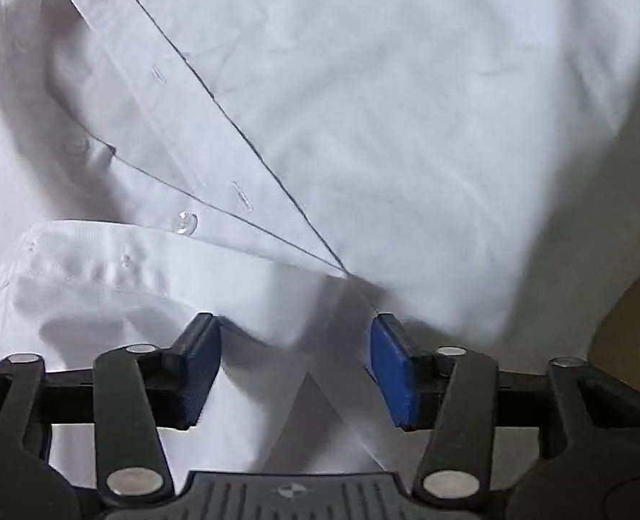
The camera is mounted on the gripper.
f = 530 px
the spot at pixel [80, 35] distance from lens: 27.7cm.
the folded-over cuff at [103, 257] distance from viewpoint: 17.0cm.
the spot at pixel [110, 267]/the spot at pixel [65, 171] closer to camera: The spot at pixel [110, 267].
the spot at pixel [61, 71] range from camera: 27.2cm.
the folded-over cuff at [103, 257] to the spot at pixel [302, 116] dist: 10.1cm.
